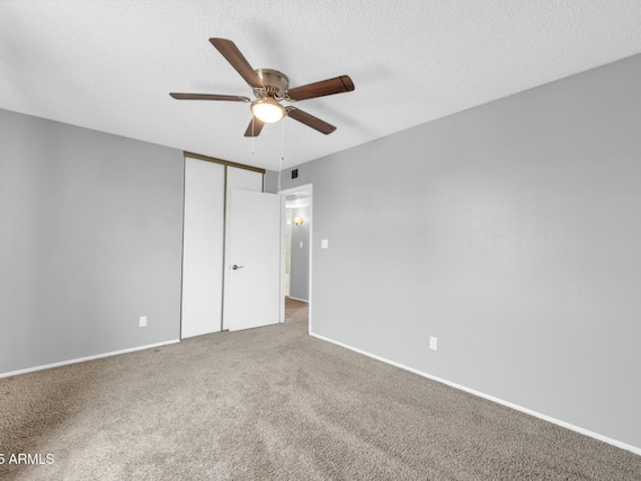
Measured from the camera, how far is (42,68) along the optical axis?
2249mm

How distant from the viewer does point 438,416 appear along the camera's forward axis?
2161 mm

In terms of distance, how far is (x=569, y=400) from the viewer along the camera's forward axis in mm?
1997

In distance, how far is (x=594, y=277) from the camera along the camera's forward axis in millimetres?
1938

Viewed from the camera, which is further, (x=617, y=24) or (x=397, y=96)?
(x=397, y=96)

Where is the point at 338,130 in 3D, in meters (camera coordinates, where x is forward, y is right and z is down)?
(3.19, 0.21, -1.20)

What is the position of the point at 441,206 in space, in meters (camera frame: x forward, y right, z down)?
(2.80, 1.18, -0.33)

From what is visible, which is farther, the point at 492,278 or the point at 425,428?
the point at 492,278

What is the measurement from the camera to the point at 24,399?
247 centimetres

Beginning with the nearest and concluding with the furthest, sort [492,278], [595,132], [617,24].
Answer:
[617,24]
[595,132]
[492,278]

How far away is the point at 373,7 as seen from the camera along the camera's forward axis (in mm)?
1593

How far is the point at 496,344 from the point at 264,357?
2345 mm

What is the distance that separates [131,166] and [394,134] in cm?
312

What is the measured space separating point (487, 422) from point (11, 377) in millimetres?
4164

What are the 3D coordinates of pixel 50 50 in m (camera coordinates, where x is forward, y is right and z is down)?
(2.03, -1.79, -1.26)

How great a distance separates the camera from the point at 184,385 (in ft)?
8.79

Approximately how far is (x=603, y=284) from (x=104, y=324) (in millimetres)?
4632

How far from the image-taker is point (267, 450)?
5.99 ft

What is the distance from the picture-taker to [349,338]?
367 cm

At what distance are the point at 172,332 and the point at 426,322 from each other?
315 cm

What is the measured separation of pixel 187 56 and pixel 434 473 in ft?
9.97

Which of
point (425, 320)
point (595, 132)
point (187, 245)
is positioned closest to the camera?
point (595, 132)
